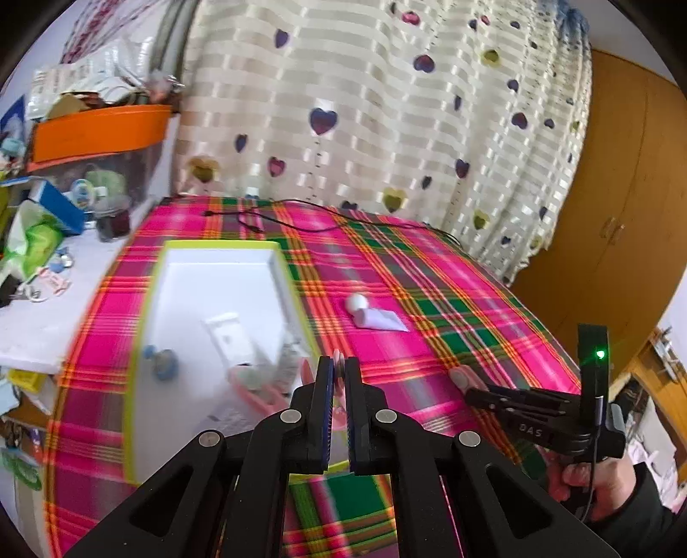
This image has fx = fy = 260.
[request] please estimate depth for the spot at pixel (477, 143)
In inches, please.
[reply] 26.0
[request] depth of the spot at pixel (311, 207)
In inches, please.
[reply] 23.6
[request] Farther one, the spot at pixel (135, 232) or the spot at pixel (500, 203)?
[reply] spot at pixel (500, 203)
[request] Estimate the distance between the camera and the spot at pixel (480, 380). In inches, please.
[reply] 10.1
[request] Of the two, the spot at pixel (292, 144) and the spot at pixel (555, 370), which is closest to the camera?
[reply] spot at pixel (555, 370)
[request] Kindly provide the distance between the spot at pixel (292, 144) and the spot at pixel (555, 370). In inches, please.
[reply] 27.6
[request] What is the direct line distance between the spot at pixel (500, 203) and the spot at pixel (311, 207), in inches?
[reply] 28.1
